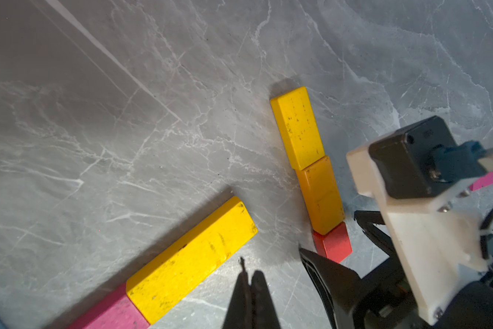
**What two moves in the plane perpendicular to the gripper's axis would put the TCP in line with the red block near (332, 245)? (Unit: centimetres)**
right: 7.3 cm / down: 9.2 cm

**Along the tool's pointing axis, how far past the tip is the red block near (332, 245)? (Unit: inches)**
about 4.0 in

